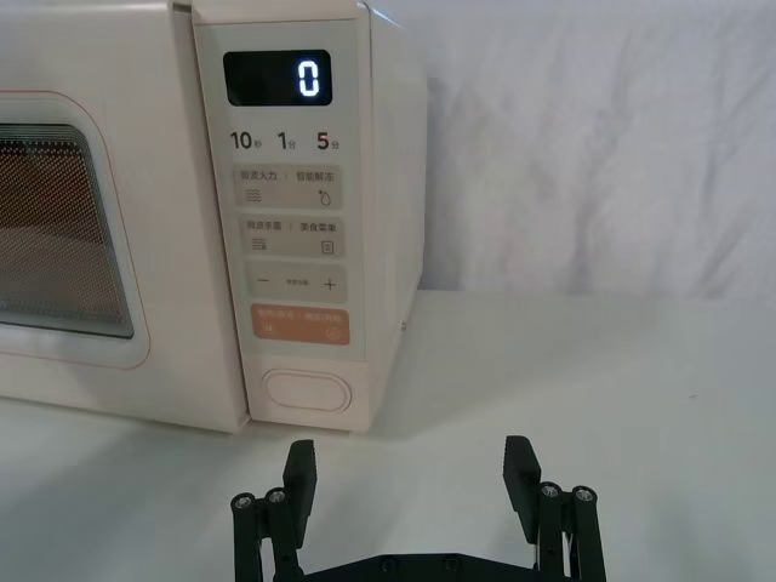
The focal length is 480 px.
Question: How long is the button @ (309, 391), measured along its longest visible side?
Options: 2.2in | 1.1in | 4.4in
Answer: 2.2in

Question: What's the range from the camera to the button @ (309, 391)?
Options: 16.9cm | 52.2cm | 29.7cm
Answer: 29.7cm

